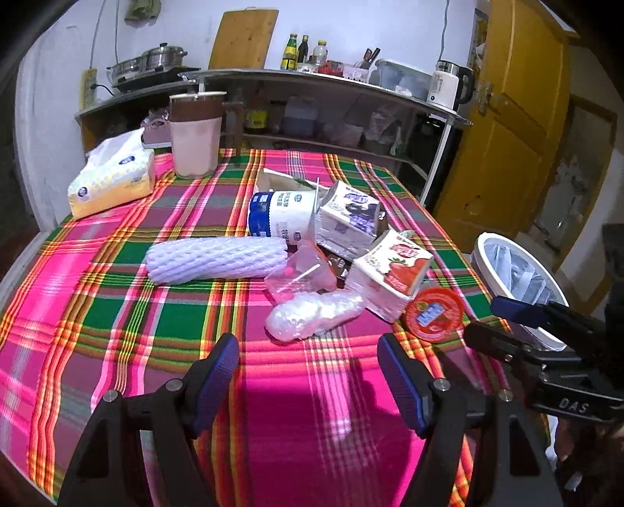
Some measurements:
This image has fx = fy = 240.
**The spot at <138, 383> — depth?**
about 111 millimetres

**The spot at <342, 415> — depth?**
about 123 millimetres

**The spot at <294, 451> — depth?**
about 104 millimetres

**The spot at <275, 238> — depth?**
about 189 millimetres

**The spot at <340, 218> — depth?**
about 185 millimetres

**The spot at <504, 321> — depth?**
about 197 millimetres

